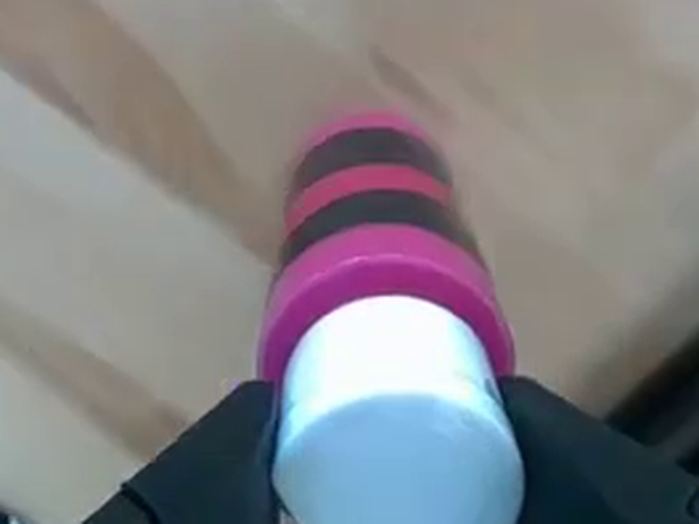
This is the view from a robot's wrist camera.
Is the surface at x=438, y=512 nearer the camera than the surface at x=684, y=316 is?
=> yes
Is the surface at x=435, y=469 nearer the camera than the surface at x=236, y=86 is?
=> yes
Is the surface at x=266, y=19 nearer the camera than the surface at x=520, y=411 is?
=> no
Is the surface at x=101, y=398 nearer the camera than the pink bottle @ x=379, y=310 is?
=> no
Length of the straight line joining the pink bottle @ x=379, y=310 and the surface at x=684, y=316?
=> about 115 mm
